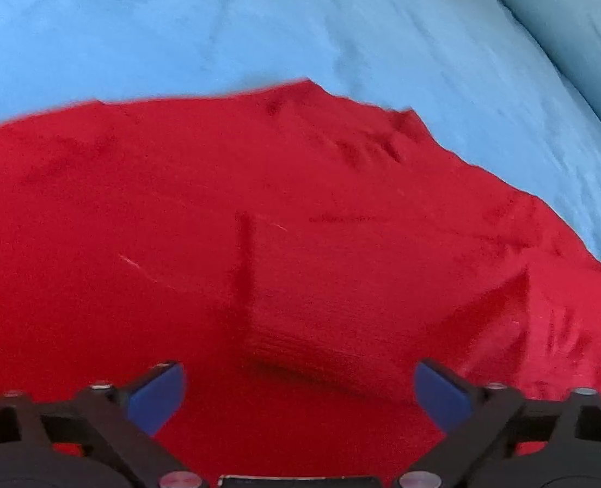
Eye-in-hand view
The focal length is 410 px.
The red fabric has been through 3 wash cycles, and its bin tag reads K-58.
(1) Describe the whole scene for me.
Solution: A piece of red fabric with some folds and creases is spread over a light blue, slightly wrinkled fabric surface. Two dark gripper fingers with blue pads come in from the bottom corners, open and not holding anything.
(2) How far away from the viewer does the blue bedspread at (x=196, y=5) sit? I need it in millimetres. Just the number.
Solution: 309
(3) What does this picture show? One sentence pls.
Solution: A wrist camera view of an open gripper over a creased red cloth lying on light blue fabric.
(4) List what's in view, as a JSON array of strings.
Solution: ["red fabric", "light blue fabric", "gripper fingers with blue pads"]
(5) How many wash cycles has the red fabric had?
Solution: 3 wash cycles
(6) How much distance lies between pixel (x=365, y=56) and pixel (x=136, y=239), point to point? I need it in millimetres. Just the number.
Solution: 274
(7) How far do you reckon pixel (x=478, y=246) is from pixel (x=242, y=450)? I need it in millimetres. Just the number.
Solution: 187
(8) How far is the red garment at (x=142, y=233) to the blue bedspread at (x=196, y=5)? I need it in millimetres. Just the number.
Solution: 249
